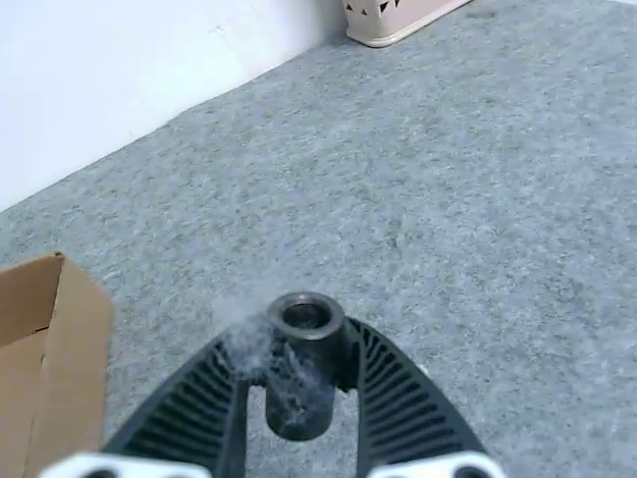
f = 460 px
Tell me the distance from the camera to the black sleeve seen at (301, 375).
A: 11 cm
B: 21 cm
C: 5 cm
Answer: A
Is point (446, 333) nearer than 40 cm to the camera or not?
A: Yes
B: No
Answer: A
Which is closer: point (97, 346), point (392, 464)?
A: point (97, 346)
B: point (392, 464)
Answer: B
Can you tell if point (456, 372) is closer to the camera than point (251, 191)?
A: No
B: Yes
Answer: B
